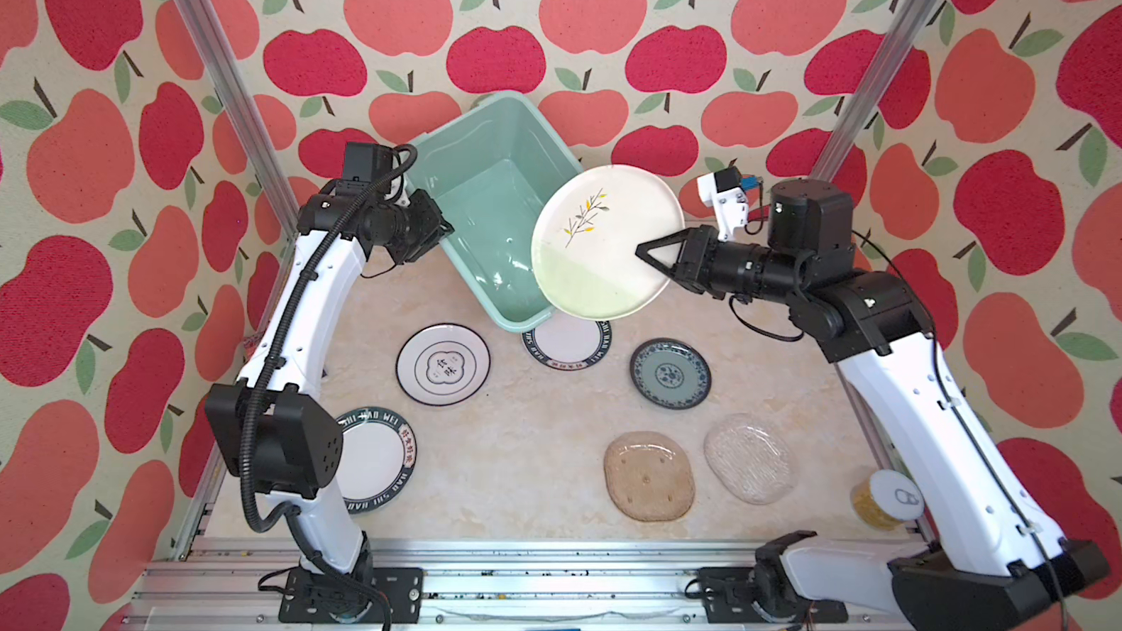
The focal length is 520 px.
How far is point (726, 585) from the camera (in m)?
0.757
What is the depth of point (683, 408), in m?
0.935
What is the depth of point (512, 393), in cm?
97.2
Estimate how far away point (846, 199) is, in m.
0.468
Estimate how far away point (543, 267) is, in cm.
72.0
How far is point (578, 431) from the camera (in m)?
0.918
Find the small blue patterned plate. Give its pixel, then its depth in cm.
(673, 374), 98.4 cm
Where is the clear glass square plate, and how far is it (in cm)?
(751, 454), 88.9 cm
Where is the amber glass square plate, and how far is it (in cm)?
(649, 477), 86.8 cm
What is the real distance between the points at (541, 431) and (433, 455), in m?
0.191
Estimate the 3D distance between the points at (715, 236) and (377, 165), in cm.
40.8
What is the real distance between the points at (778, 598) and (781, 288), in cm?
43.3
